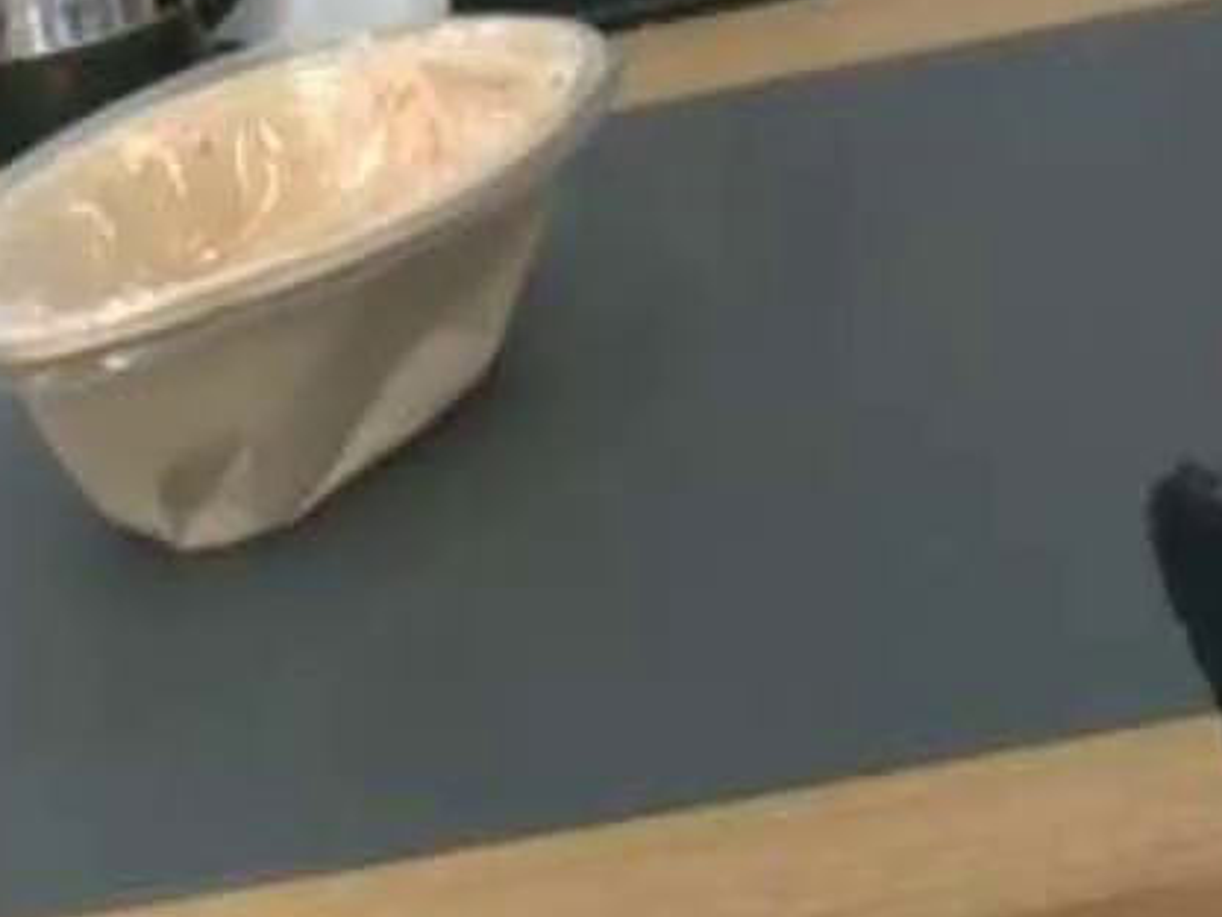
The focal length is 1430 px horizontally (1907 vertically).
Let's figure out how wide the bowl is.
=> 12 cm
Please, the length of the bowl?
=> 18 cm
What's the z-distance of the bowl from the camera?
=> 31 cm
